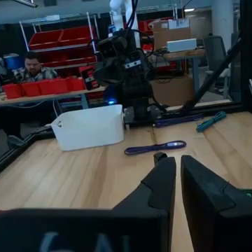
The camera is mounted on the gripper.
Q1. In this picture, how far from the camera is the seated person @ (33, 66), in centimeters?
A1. 314.8

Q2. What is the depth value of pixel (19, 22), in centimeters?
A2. 451.5

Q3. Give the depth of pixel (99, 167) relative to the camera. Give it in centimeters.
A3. 53.7

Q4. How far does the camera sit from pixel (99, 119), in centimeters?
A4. 75.3

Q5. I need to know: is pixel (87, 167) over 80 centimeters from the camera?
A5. No.

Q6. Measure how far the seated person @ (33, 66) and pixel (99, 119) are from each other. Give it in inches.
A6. 107.9

